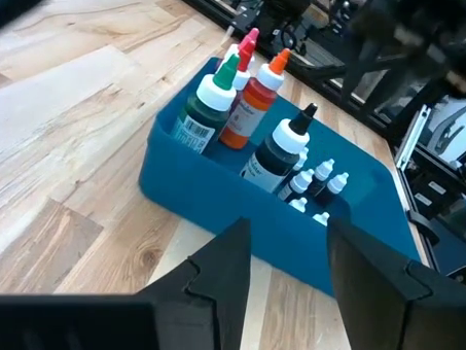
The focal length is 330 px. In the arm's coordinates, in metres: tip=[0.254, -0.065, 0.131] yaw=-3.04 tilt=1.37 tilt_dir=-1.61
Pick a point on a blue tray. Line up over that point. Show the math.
Blue tray: at (191, 182)
Where the gripper would land: below the image
Error right in the image: about -0.016 m
Error up in the image: about 0.121 m
Image right, in the arm's axes = (cos(yaw), sin(yaw)) = (cos(-3.04), sin(-3.04)) = (-0.995, -0.101)
Image up, in the arm's axes = (-sin(yaw), cos(yaw)) = (0.101, -0.995)
Move = error right * image right + error up * image up = -0.016 * (-0.995, -0.101) + 0.121 * (0.101, -0.995) = (0.028, -0.119) m
Target = tip + move = (0.254, -0.065) + (0.028, -0.119) = (0.282, -0.184) m
Length of the move = sqrt(0.028^2 + (-0.119)^2) = 0.122 m
Lined up to begin with (within 0.02 m)? 0.122 >= 0.02, so no
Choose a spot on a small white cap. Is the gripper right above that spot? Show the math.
Small white cap: at (216, 97)
Where the gripper would land: below the image
Error right in the image: about -0.030 m
Error up in the image: about 0.158 m
Image right, in the arm's axes = (cos(yaw), sin(yaw)) = (cos(-3.04), sin(-3.04)) = (-0.995, -0.101)
Image up, in the arm's axes = (-sin(yaw), cos(yaw)) = (0.101, -0.995)
Move = error right * image right + error up * image up = -0.030 * (-0.995, -0.101) + 0.158 * (0.101, -0.995) = (0.046, -0.154) m
Target = tip + move = (0.254, -0.065) + (0.046, -0.154) = (0.300, -0.219) m
Length of the move = sqrt(0.046^2 + (-0.154)^2) = 0.161 m
Lined up (within 0.02 m)? 0.161 >= 0.02, so no
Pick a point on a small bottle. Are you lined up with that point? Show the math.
Small bottle: at (324, 169)
Where the gripper would land: below the image
Error right in the image: about 0.126 m
Error up in the image: about 0.249 m
Image right, in the arm's axes = (cos(yaw), sin(yaw)) = (cos(-3.04), sin(-3.04)) = (-0.995, -0.101)
Image up, in the arm's axes = (-sin(yaw), cos(yaw)) = (0.101, -0.995)
Move = error right * image right + error up * image up = 0.126 * (-0.995, -0.101) + 0.249 * (0.101, -0.995) = (-0.100, -0.260) m
Target = tip + move = (0.254, -0.065) + (-0.100, -0.260) = (0.154, -0.325) m
Length of the move = sqrt((-0.100)^2 + (-0.260)^2) = 0.279 m
Lined up (within 0.02 m)? 0.279 >= 0.02, so no
